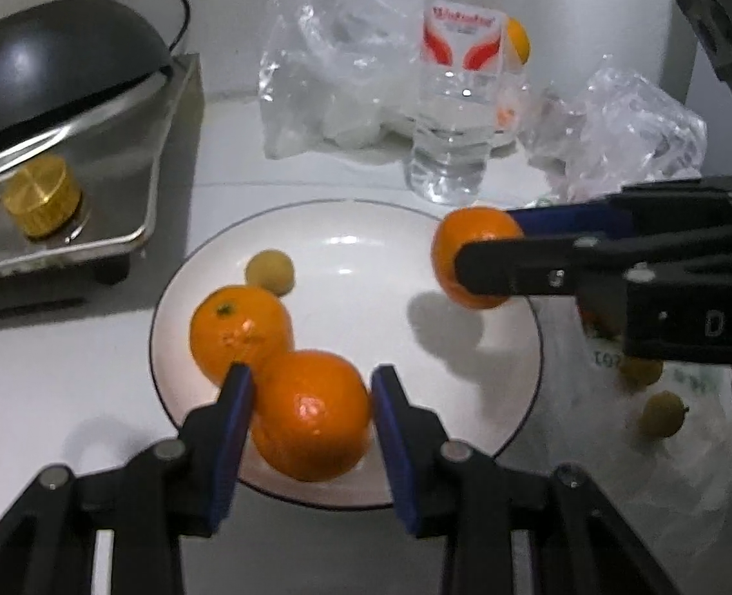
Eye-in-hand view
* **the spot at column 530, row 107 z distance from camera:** 35.8 cm
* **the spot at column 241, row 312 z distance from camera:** 14.7 cm
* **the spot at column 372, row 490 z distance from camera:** 12.3 cm
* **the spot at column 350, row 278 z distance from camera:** 22.1 cm
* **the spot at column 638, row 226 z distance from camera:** 12.8 cm
